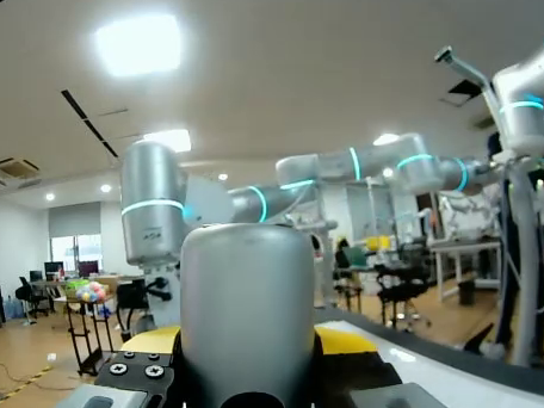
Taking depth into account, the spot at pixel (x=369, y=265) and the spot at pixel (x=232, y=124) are 2.4 m apart.
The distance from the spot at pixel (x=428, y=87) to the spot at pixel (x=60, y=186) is 6.0 m.
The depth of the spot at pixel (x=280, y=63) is 2.1 m.
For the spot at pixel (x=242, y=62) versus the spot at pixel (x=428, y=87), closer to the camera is the spot at pixel (x=242, y=62).
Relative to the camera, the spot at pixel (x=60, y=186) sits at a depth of 3.4 m.
